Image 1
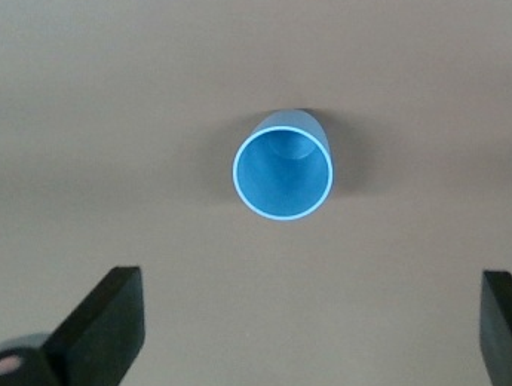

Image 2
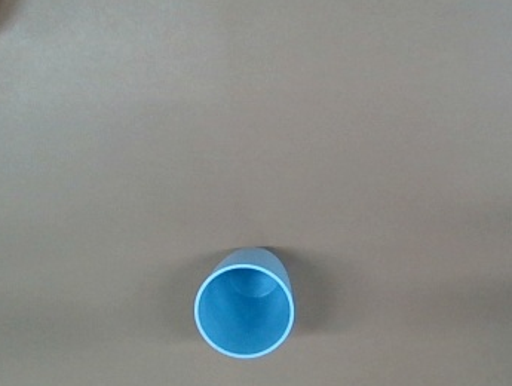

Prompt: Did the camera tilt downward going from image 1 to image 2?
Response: no

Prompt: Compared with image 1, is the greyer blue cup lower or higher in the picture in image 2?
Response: lower

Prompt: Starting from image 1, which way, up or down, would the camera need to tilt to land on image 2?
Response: up

